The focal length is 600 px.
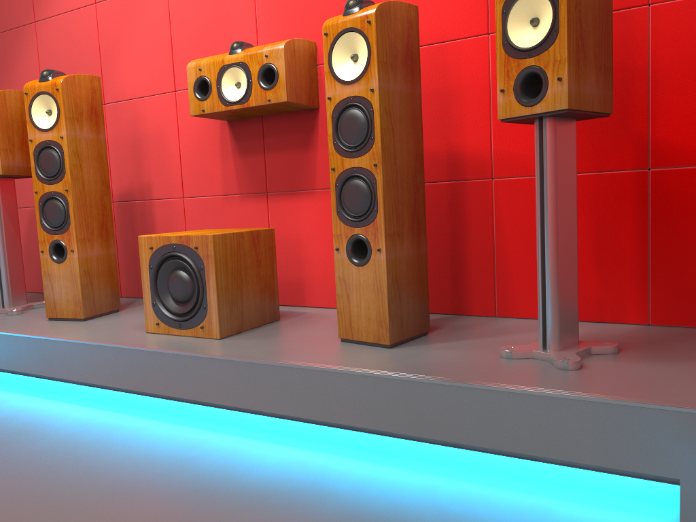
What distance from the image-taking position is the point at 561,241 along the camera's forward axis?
62.6 inches

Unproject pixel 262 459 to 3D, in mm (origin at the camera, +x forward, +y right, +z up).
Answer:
(1667, -236, -548)

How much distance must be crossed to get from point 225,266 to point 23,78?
2189 mm

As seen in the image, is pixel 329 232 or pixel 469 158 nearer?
pixel 469 158

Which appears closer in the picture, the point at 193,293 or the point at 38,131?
the point at 193,293

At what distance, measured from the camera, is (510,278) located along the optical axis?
7.06 ft

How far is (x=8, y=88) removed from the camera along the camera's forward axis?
3465mm

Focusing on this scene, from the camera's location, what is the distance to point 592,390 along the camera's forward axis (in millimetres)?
1348

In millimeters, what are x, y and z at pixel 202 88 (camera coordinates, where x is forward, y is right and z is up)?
(2501, -602, 715)

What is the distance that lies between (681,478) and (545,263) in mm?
587

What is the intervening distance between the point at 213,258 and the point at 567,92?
1204 mm

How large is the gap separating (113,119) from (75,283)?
3.22 feet

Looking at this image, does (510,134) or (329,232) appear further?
(329,232)

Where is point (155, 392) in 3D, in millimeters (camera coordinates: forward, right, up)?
(1978, -632, -432)

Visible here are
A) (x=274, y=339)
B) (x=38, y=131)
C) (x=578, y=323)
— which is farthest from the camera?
(x=38, y=131)

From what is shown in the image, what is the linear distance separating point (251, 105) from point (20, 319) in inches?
55.7

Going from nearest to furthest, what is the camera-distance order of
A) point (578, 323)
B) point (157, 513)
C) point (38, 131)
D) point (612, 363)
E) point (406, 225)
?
point (157, 513) → point (612, 363) → point (578, 323) → point (406, 225) → point (38, 131)

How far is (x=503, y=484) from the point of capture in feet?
4.77

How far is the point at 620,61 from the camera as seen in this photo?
1.90 metres

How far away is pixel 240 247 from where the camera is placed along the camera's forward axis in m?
2.14

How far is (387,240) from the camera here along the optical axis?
1.79m

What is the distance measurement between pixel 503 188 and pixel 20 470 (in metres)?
1.74

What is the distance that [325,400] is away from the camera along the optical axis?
1.65 meters
